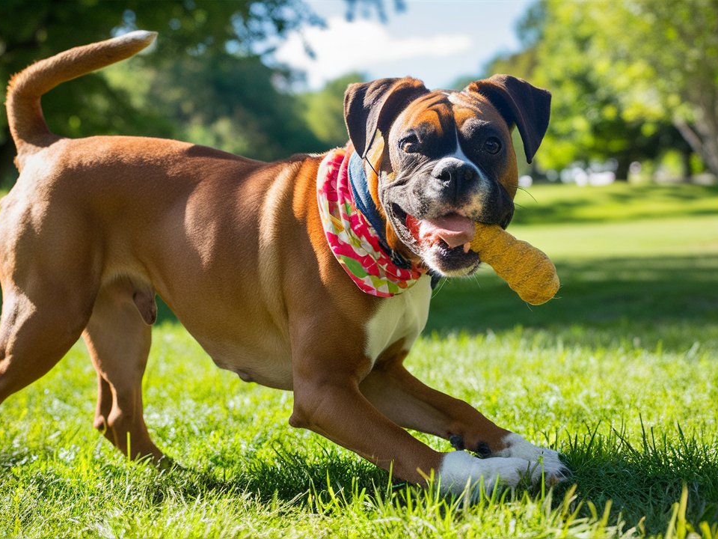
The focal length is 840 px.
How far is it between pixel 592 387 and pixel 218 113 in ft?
188

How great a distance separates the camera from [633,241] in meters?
26.4

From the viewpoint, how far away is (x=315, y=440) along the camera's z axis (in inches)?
156

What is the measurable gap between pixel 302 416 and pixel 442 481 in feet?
1.95

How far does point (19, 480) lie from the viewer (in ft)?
11.1

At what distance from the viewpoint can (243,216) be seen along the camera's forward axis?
3.60m

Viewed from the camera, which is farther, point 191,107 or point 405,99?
point 191,107

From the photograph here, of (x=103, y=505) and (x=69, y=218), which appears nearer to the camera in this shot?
(x=103, y=505)

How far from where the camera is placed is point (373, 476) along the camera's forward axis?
335 cm

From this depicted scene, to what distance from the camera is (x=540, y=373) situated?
5367 millimetres

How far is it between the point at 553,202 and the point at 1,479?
148ft

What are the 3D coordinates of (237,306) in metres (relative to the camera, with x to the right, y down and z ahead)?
(-0.52, 0.16, 3.61)

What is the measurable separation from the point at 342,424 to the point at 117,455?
136 centimetres

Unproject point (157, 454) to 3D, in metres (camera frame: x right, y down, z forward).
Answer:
(-0.95, 0.87, 3.92)

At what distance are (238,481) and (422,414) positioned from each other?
807 mm

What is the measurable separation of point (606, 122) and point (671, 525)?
1829 inches

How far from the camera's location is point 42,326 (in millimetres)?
3566

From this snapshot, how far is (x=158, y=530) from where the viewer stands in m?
2.70

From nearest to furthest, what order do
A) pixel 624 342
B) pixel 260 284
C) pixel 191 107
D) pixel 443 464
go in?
1. pixel 443 464
2. pixel 260 284
3. pixel 624 342
4. pixel 191 107

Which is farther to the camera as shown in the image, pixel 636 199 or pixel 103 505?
pixel 636 199

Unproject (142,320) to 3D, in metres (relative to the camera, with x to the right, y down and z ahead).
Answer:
(-1.07, 0.25, 4.12)

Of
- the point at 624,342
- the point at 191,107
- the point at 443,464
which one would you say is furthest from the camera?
the point at 191,107

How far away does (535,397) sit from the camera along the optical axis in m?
4.63
